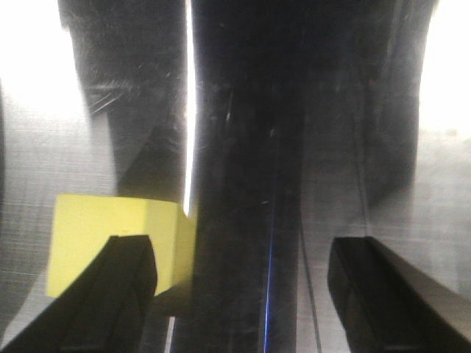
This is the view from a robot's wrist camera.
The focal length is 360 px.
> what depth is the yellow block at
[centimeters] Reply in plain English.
Looking through the camera, the yellow block is about 22.2 cm away.
